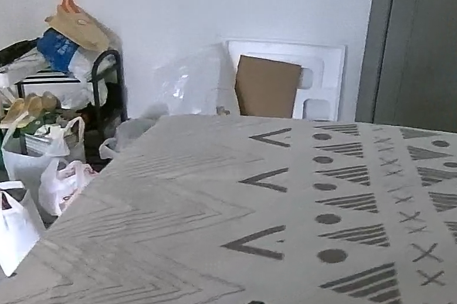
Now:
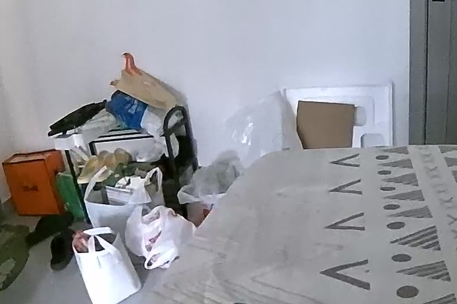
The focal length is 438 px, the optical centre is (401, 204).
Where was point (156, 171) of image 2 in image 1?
[78, 121]
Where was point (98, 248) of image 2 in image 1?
[5, 205]
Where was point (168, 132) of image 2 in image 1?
[96, 78]
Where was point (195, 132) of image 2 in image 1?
[126, 79]
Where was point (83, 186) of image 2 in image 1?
[3, 132]
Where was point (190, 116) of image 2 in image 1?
[123, 62]
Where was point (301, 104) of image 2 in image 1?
[243, 59]
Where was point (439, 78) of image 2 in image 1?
[398, 47]
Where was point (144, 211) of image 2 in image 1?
[61, 165]
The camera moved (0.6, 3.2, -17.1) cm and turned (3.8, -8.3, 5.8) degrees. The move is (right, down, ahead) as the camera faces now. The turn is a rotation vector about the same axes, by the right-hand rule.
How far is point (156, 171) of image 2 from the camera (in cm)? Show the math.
Match in image 1: (78, 121)
Lens distortion: too large to triangulate
Depth ≈ 159.9 cm
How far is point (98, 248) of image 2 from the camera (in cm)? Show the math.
Match in image 1: (5, 205)
Lens distortion: too large to triangulate
Depth ≈ 121.6 cm
